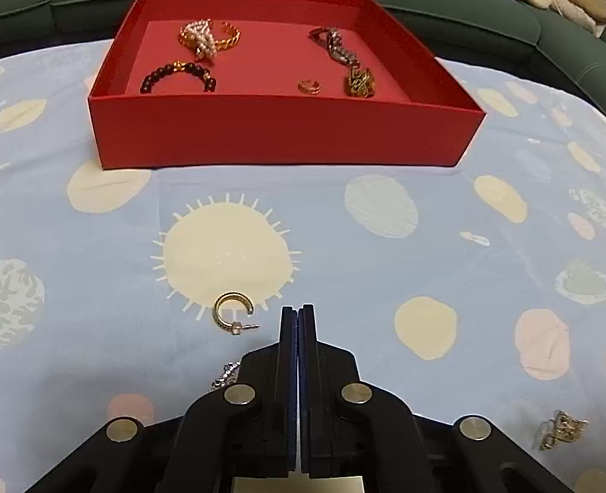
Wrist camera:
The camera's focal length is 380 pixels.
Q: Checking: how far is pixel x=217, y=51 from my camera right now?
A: 298 mm.
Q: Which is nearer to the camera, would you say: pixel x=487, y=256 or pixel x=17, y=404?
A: Pixel x=17, y=404.
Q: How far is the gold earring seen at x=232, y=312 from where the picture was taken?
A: 161 mm.
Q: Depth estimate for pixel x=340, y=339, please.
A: 163 mm.
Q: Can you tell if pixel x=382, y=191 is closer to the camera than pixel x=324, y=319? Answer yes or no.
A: No.
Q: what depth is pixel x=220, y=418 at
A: 71 mm.
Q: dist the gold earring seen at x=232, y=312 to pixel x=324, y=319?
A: 41 mm.
